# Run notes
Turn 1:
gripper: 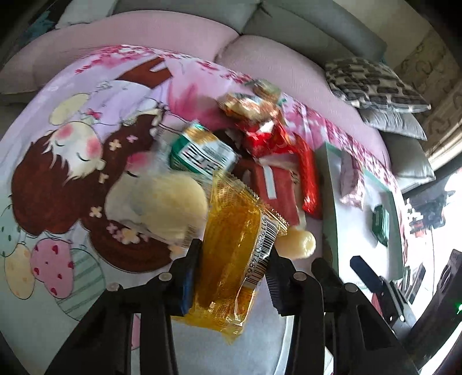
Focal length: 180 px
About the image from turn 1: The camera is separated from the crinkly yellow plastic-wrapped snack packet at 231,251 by 9.3 cm.
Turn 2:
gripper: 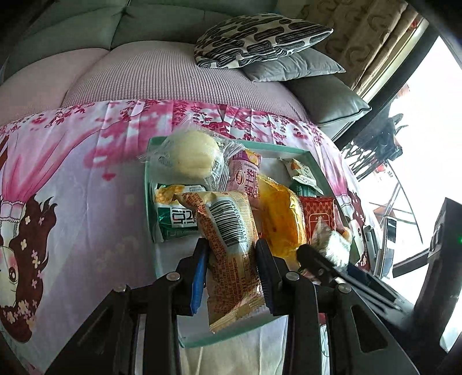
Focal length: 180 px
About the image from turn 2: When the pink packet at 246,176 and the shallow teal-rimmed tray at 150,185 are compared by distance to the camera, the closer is the shallow teal-rimmed tray.
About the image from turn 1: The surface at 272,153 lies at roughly 20.3 cm from the camera.
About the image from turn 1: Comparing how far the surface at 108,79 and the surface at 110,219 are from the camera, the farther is the surface at 108,79.
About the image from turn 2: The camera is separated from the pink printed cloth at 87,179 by 16.3 cm.
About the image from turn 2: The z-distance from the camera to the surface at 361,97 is 64.7 cm.
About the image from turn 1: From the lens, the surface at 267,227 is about 10.3 cm away.
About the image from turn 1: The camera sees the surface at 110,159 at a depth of 15.4 cm.
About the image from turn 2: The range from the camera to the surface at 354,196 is 36.6 cm.
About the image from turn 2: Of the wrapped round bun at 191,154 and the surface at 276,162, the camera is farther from the surface at 276,162.
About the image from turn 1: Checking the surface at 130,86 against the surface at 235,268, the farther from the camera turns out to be the surface at 130,86.
